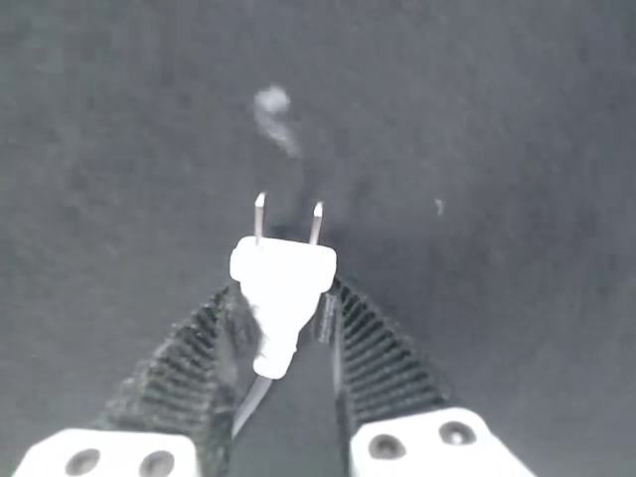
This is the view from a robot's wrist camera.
| distance the surface at (507, 367) to the white two-prong plug at (283, 269) | 0.086m |
| more remote of the surface at (311, 387) and the surface at (422, 44) | The surface at (311, 387) |
| foreground pick, the white two-prong plug at (283, 269) vs the surface at (507, 367) | The white two-prong plug at (283, 269) |
| camera range to the surface at (539, 133) | 0.118m |
| the surface at (151, 256) depth (from camera) | 0.122m |
| foreground pick, the surface at (41, 386) vs the surface at (315, 268) | The surface at (315, 268) |
